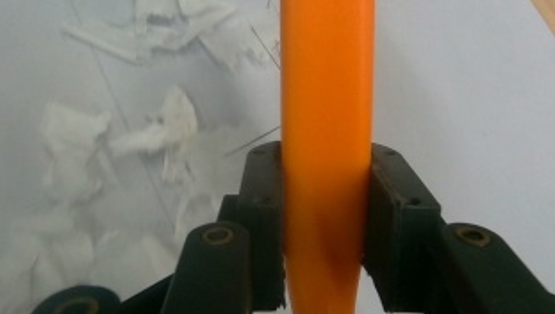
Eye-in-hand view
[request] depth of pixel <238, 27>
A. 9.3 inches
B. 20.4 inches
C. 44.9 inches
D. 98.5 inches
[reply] A.
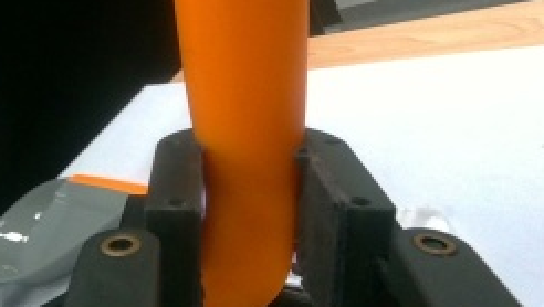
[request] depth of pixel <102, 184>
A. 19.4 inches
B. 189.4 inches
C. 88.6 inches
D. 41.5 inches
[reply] A.
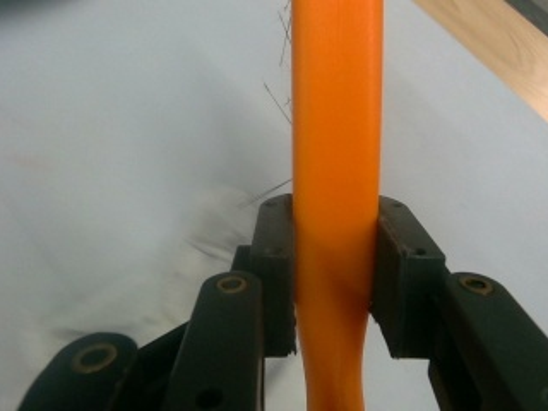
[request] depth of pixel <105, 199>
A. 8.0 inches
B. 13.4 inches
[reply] A.
